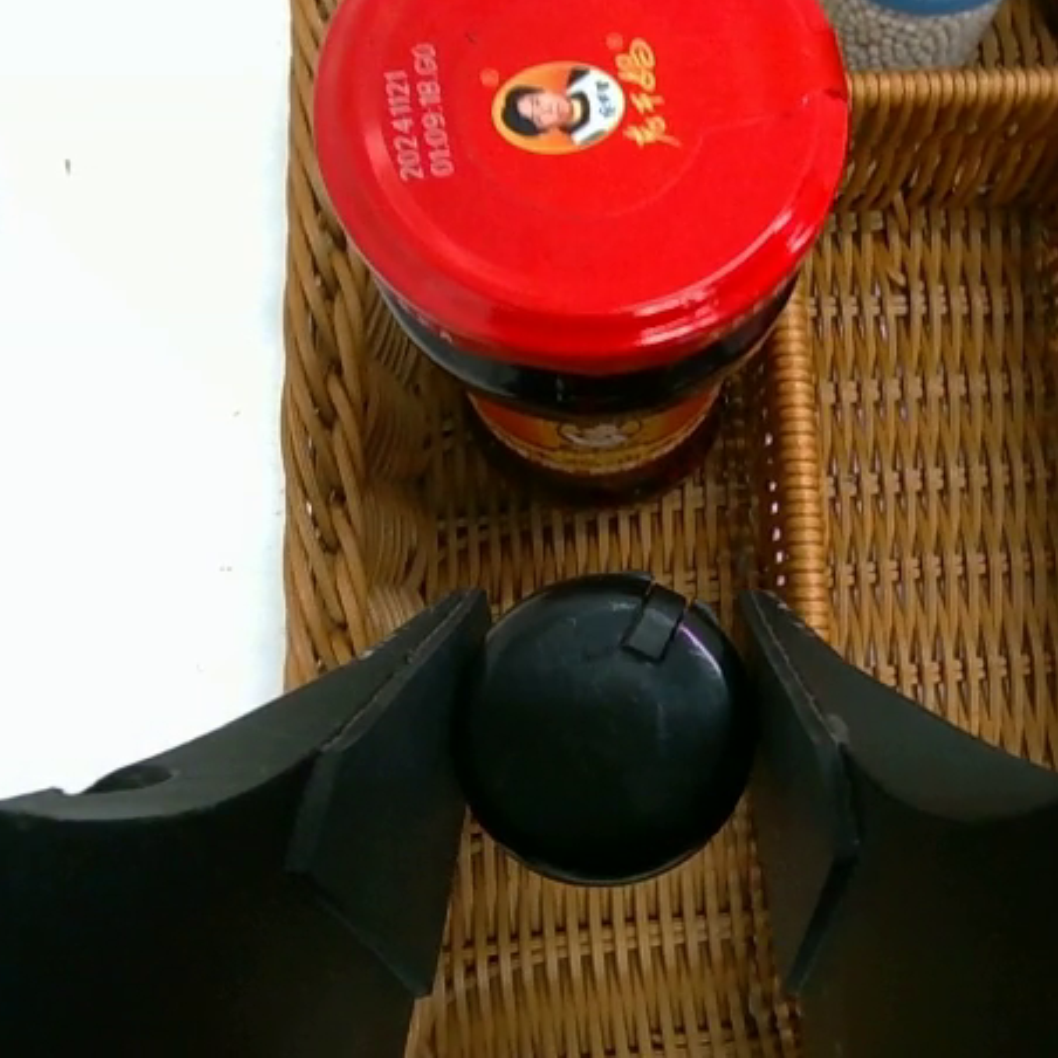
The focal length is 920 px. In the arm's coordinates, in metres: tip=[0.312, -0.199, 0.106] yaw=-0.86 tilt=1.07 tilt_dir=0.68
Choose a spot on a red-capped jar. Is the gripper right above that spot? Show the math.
Red-capped jar: at (586, 134)
Going straight down, the gripper lands at: (609, 610)
Gap right in the image ≈ -0.004 m
Gap up in the image ≈ 0.054 m
Image right, in the arm's axes = (cos(yaw), sin(yaw)) = (cos(-0.86), sin(-0.86)) = (0.652, -0.758)
Image up, in the arm's axes = (-sin(yaw), cos(yaw)) = (0.758, 0.652)
Move = gap right × image right + gap up × image up = -0.004 × (0.652, -0.758) + 0.054 × (0.758, 0.652) = (0.038, 0.038) m
Goal = tip + move = (0.312, -0.199) + (0.038, 0.038) = (0.350, -0.161) m
Distance to move = √(0.038² + 0.038²) = 0.054 m
Lined up (within 0.02 m)? 0.054 ≥ 0.02, so no
